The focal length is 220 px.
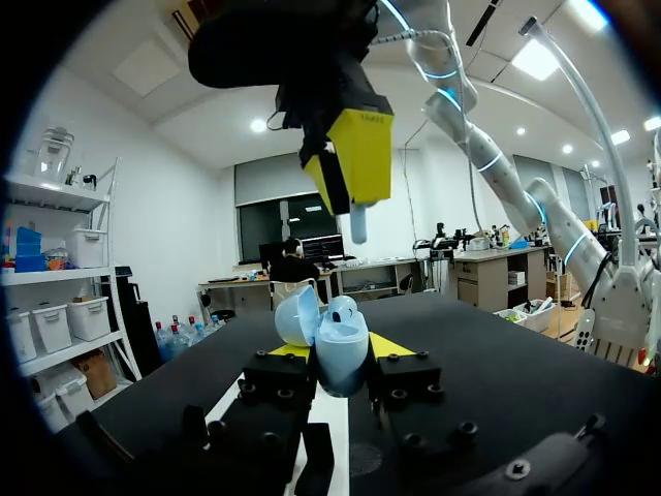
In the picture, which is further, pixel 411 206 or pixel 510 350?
pixel 411 206

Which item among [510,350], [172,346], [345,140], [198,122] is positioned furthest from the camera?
[198,122]

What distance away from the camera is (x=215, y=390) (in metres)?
0.224

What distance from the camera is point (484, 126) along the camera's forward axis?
6.717 ft

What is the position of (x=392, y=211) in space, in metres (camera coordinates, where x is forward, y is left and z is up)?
(2.836, -0.702, 0.551)

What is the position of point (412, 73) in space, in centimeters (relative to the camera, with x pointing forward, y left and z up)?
(138.3, -64.5, 160.2)

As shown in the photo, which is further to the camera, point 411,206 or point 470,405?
point 411,206

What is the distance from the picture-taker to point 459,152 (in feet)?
8.615

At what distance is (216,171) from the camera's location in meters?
2.853

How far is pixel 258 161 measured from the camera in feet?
9.701

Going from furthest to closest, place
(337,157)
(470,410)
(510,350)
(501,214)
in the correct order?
(501,214) > (510,350) > (470,410) > (337,157)

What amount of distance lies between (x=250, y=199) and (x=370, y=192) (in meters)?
3.257

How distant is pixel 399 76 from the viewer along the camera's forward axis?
1447 millimetres

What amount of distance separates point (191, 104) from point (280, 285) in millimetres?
1958

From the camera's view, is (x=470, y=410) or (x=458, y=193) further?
(x=458, y=193)

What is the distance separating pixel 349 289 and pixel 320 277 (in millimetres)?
575

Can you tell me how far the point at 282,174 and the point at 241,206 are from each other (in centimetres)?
79.0

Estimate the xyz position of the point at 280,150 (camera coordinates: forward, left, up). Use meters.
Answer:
(2.738, 0.847, 1.431)

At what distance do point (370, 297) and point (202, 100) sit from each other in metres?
2.806

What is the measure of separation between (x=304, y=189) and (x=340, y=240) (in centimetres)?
89.8

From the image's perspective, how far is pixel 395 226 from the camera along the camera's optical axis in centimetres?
282.2

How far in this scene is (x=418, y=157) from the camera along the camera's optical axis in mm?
2883

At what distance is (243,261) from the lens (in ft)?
9.583
